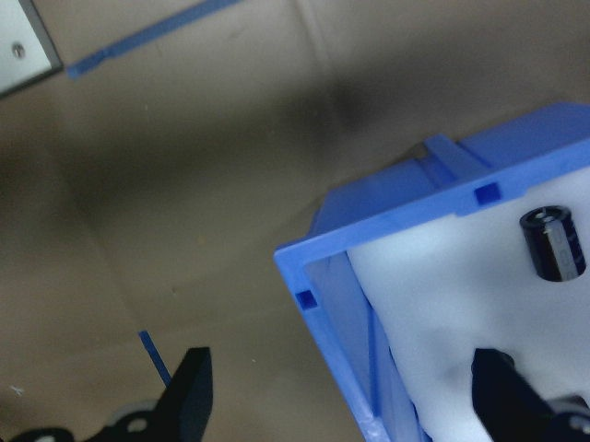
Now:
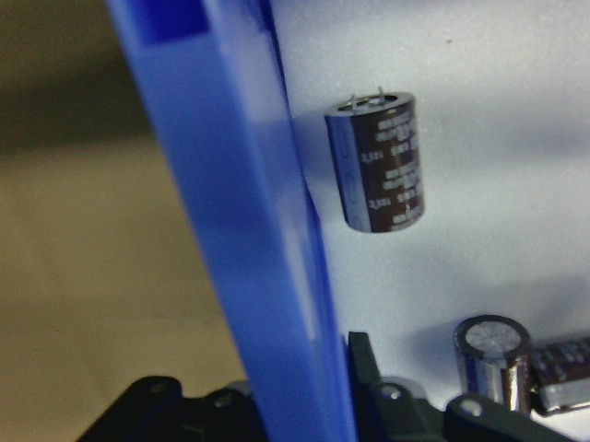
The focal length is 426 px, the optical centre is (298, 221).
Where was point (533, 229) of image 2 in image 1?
out of view
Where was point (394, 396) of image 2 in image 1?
moved
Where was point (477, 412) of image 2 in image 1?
on the gripper
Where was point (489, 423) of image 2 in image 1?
on the gripper
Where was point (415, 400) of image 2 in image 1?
on the gripper
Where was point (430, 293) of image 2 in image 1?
out of view
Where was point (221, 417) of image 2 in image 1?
on the gripper
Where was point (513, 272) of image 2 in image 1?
out of view
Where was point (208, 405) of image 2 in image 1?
on the gripper
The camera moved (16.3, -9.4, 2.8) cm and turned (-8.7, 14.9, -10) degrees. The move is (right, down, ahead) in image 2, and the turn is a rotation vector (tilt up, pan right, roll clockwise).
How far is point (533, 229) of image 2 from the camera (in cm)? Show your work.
In image 1: out of view, so can't triangulate
Depth by eye: about 17.7 cm
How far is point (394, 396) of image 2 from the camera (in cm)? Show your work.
In image 1: it moved, so can't triangulate
Depth by eye: about 11.1 cm
